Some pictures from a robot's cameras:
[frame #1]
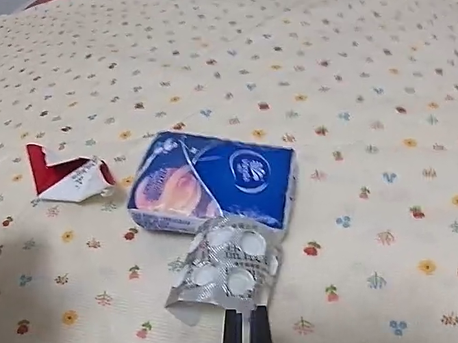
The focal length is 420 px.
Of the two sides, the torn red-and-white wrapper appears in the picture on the left.
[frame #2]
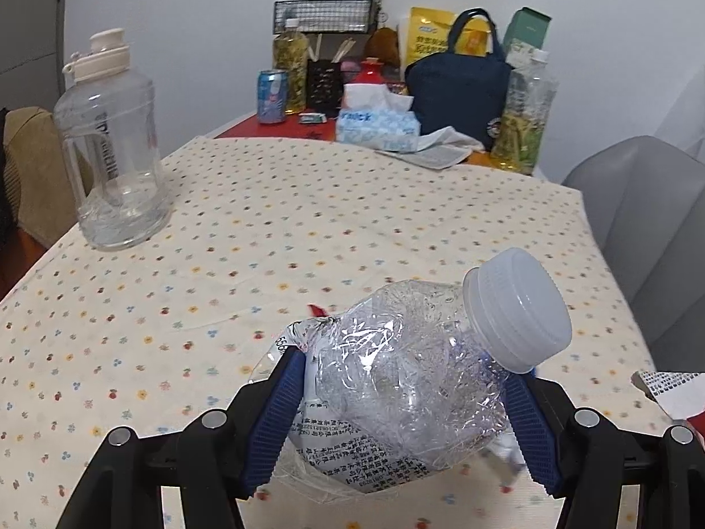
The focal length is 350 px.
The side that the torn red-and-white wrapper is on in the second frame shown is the right.
